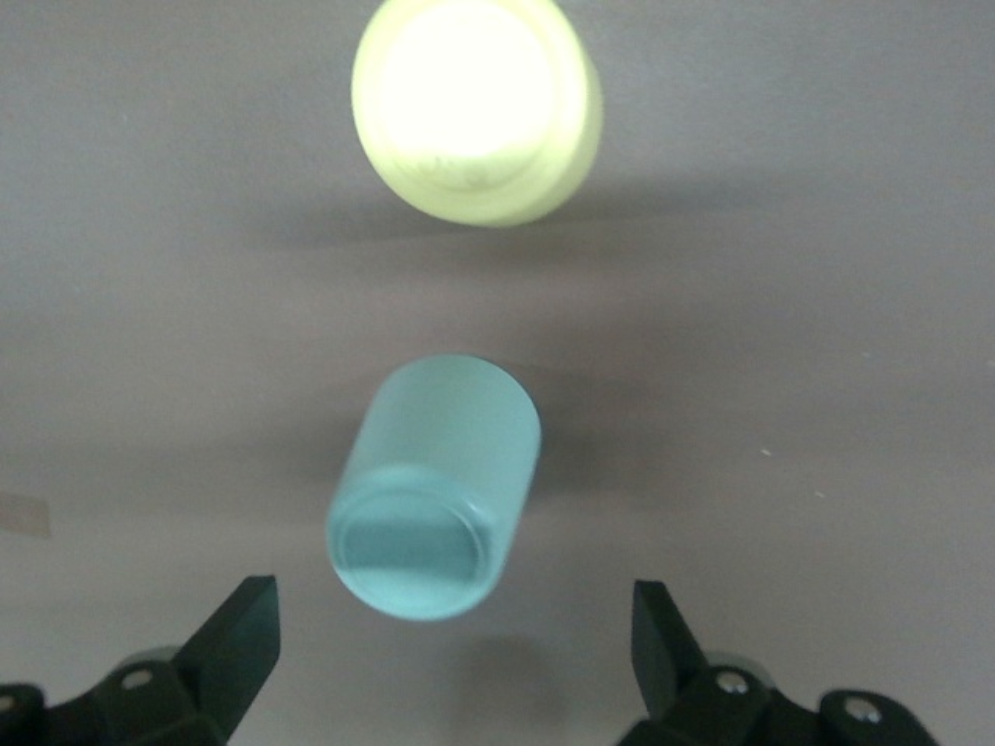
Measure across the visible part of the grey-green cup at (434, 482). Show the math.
True size ≈ 10.3 cm
Edge pixels: (391, 614), (476, 357)
Size in pixels = √((476 − 391)² + (614 − 357)²) = 271 px
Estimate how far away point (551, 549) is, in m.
0.279
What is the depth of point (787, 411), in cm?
24.8
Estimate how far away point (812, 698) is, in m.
0.297
